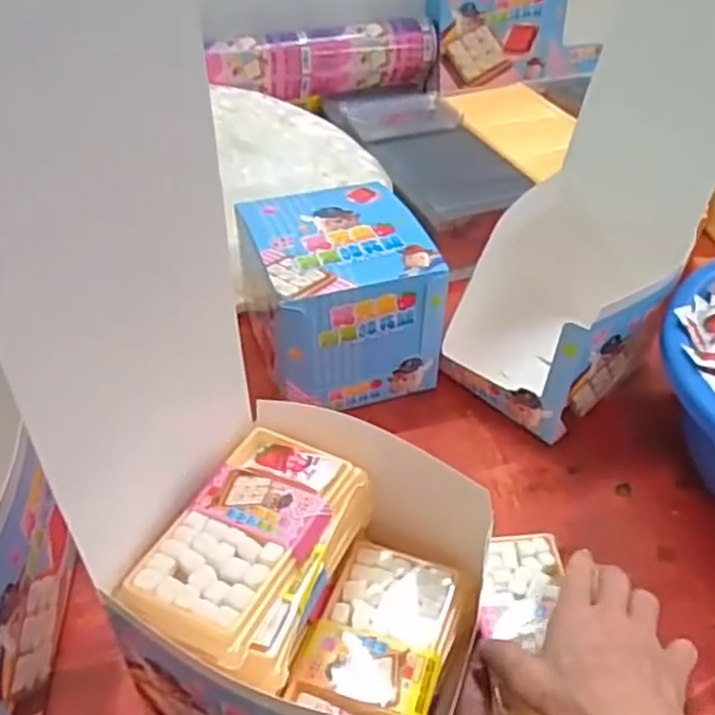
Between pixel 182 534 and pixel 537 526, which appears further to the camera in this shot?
pixel 537 526

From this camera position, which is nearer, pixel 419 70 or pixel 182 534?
pixel 182 534

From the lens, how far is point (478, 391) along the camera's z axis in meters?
0.652

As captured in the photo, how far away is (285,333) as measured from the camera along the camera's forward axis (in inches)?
22.81

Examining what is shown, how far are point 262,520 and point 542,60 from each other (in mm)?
879

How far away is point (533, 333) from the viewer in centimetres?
72.5

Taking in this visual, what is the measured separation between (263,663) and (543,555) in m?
0.256

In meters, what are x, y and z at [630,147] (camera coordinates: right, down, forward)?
(0.251, -0.193, 0.664)

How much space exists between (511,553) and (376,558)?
12.7cm

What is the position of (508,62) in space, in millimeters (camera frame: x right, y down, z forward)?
(214, -418, 1020)

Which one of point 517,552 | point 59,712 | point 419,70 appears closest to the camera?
point 59,712

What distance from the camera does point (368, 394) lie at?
25.51 inches

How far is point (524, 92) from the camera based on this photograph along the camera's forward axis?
3.354 feet

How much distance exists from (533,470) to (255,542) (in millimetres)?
298

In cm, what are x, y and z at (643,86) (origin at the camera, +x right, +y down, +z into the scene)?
(25.5, -24.2, 64.3)

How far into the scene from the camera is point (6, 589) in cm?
39.7

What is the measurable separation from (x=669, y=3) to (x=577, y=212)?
0.625 feet

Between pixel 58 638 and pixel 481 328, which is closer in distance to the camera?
pixel 58 638

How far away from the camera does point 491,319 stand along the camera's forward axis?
724 mm

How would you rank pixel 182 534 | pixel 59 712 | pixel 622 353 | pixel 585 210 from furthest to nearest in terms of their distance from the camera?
pixel 585 210 → pixel 622 353 → pixel 59 712 → pixel 182 534

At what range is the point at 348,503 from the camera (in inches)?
16.70

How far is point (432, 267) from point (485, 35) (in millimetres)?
551

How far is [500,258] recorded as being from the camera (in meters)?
0.713
